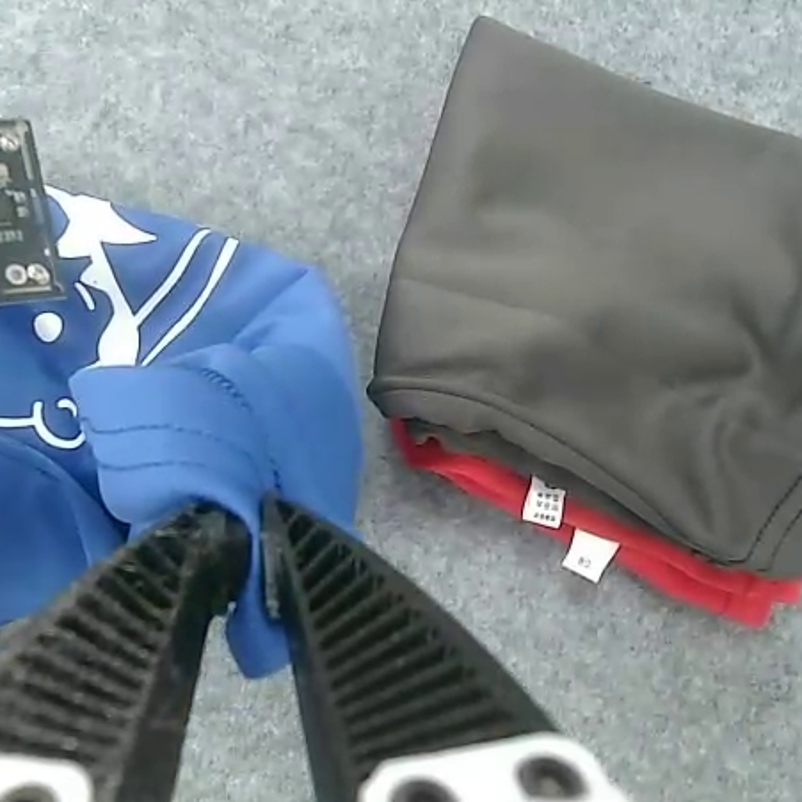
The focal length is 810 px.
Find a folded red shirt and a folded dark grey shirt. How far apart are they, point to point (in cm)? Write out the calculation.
Folded red shirt: pixel (665, 568), depth ≈ 28.7 cm
Folded dark grey shirt: pixel (628, 308), depth ≈ 26.2 cm
Difference across the image ≈ 9.2 cm
Depth difference = 28.7 - 26.2 = 2.5 cm
Total distance = √(difference across the image² + depth difference²) = √(9.2² + 2.5²) = 9.5 cm
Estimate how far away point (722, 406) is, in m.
0.260
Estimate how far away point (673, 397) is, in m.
0.260
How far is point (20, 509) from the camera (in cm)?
24.9
